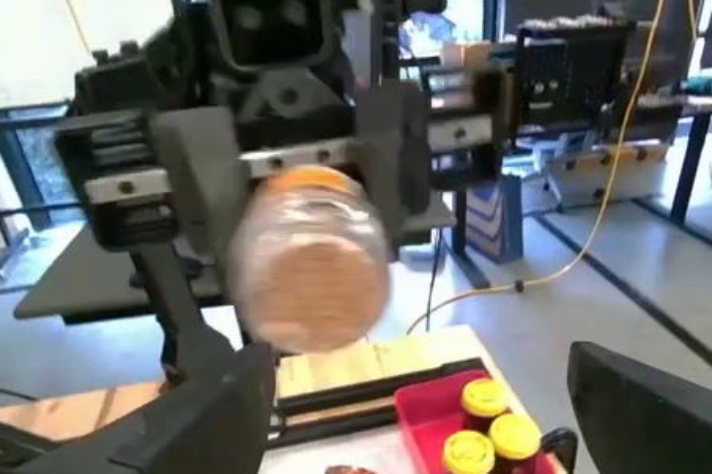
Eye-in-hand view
lateral gap from the jaws to the small jar near [468, 449] (cm): right by 8.0
Wrist camera up/down from the gripper's centerline toward the small jar near [468, 449]: down
